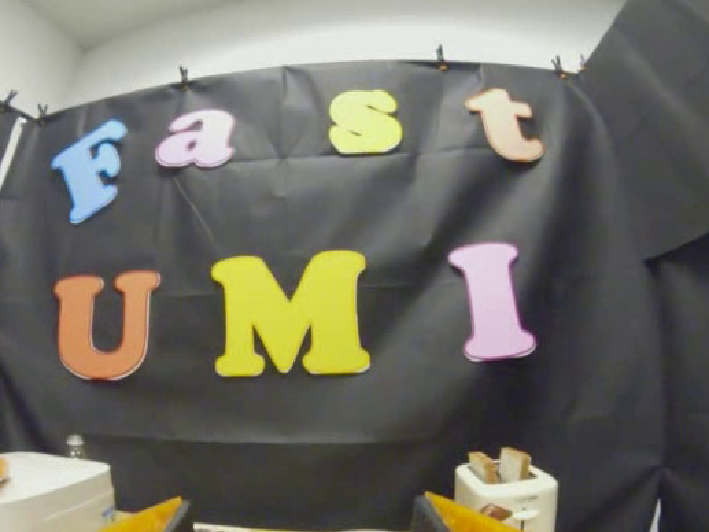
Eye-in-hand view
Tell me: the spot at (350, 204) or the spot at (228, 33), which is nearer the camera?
the spot at (350, 204)

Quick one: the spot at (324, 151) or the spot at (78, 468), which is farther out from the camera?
the spot at (324, 151)

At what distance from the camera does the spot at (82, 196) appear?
1067 millimeters

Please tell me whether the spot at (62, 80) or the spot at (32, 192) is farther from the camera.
the spot at (62, 80)

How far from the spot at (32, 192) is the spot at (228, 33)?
1469 millimeters

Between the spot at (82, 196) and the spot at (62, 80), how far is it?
1549 millimeters

